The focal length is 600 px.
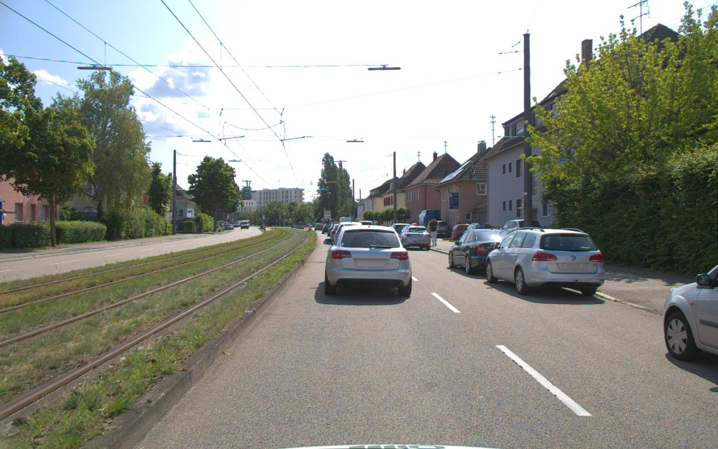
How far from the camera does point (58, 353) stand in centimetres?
637

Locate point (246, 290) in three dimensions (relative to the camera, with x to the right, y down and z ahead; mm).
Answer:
(-2303, 1279, 11729)

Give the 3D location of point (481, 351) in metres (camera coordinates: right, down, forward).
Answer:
(1.40, 1.51, 7.28)

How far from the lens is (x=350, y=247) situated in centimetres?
1176

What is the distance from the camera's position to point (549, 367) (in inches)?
260

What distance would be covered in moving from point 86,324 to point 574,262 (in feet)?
31.4

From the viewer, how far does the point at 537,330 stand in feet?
29.1

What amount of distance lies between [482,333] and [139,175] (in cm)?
5421

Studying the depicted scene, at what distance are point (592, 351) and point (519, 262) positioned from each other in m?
6.91

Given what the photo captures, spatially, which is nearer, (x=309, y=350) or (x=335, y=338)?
(x=309, y=350)

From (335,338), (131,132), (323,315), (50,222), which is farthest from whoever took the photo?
(131,132)

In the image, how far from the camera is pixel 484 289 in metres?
14.8

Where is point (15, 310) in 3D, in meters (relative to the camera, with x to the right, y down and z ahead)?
(-5.38, 1.31, 9.30)

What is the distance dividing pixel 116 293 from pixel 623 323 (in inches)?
358

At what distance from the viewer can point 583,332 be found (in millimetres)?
8795

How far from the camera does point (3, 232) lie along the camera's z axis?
35742 mm

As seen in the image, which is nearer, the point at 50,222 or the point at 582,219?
the point at 582,219

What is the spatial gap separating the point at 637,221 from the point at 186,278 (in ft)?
46.9

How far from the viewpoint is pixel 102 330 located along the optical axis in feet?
25.2

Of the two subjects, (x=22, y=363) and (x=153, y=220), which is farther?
(x=153, y=220)

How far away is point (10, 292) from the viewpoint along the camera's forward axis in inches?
488

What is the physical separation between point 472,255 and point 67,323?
42.2ft

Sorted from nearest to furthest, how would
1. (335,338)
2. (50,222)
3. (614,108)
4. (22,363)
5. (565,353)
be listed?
1. (22,363)
2. (565,353)
3. (335,338)
4. (614,108)
5. (50,222)
